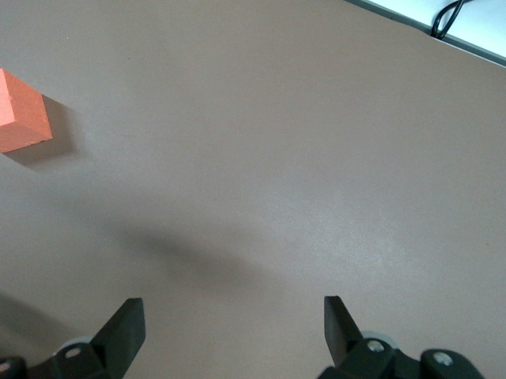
[request] Would you say the orange block is less than 23 cm from the gripper's fingertips? Reply YES or NO.
[reply] NO
